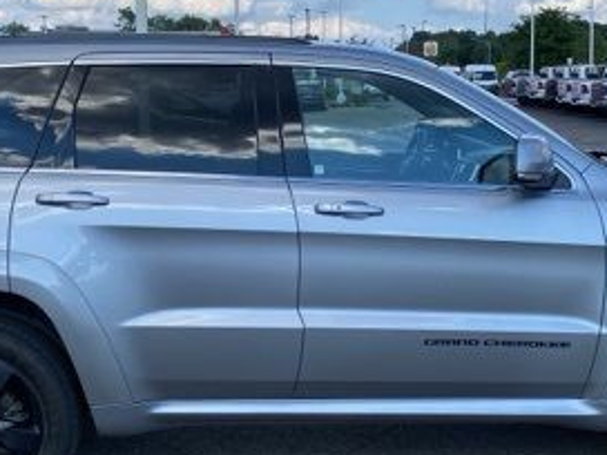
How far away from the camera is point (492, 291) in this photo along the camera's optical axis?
4136 millimetres

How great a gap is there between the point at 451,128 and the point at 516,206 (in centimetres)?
40

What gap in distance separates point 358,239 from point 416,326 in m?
0.39

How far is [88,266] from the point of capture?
4.04 metres

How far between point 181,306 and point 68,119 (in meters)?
0.83

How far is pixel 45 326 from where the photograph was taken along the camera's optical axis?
4163 millimetres

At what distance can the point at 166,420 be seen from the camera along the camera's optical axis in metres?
4.18

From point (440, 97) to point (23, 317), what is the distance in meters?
1.78

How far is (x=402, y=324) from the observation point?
13.5 feet

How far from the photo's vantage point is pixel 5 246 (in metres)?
4.03

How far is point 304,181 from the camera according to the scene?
415 centimetres

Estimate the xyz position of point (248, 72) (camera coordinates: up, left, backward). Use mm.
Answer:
(588, 207, -4273)

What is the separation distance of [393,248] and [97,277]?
1.08 m

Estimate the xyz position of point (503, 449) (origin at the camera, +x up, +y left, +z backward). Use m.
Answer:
(-0.99, -0.89, -5.00)

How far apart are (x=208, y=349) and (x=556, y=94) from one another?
45533 mm

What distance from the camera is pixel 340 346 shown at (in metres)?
4.11

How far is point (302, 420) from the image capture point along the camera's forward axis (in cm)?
421

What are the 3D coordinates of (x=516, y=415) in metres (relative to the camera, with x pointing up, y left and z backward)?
(-0.72, -0.81, -4.24)
